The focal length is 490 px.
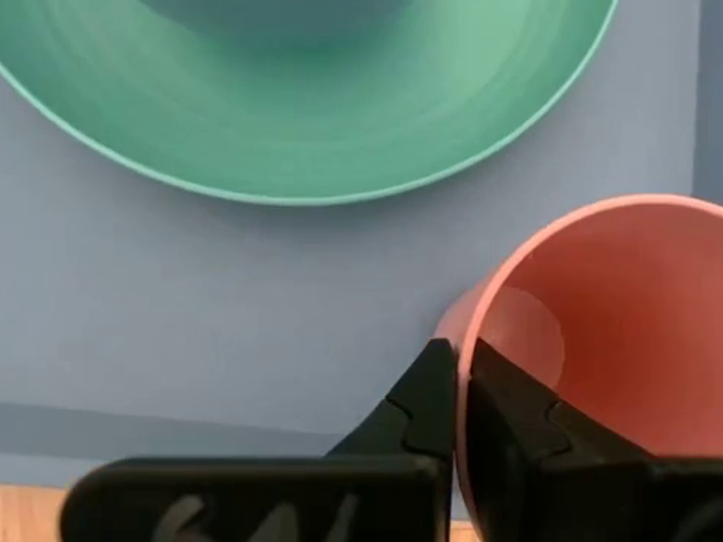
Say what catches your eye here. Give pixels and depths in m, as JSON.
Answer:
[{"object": "pink cup", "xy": [674, 347], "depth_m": 0.126}]

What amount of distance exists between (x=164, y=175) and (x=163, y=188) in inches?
1.47

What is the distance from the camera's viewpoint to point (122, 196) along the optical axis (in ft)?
0.641

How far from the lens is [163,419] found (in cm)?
18.6

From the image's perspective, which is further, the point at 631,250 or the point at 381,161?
the point at 381,161

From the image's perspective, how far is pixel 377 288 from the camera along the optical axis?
194 millimetres

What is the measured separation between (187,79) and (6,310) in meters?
0.108

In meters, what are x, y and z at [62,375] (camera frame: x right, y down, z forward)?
(-0.108, 0.038, 0.187)

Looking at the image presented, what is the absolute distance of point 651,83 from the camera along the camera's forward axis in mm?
206

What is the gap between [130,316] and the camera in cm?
19.0

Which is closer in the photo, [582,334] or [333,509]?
[333,509]

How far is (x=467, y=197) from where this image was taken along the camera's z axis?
198 mm

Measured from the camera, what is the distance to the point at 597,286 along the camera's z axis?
0.140m

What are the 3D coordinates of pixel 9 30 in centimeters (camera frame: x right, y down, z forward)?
(-11.8, -8.1, 17.5)

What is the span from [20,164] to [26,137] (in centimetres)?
1.1

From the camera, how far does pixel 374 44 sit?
0.199 m

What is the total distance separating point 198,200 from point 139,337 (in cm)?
5.6

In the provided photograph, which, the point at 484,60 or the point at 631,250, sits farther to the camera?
the point at 484,60
